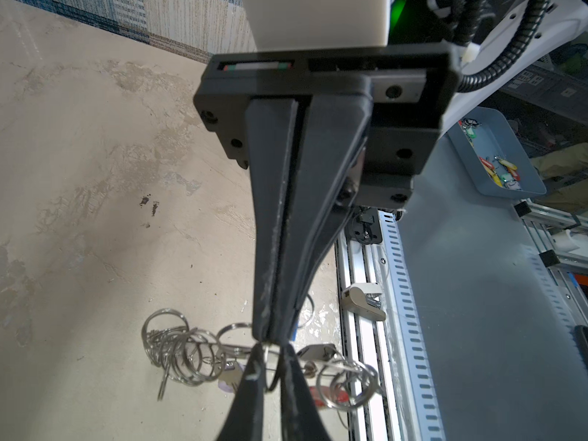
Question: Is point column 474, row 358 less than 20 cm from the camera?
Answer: nope

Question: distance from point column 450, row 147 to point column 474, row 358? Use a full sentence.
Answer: The 3D distance between point column 450, row 147 and point column 474, row 358 comes to 50.5 cm.

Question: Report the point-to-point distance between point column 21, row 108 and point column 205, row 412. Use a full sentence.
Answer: Measured point to point, point column 21, row 108 and point column 205, row 412 are 48.7 cm apart.

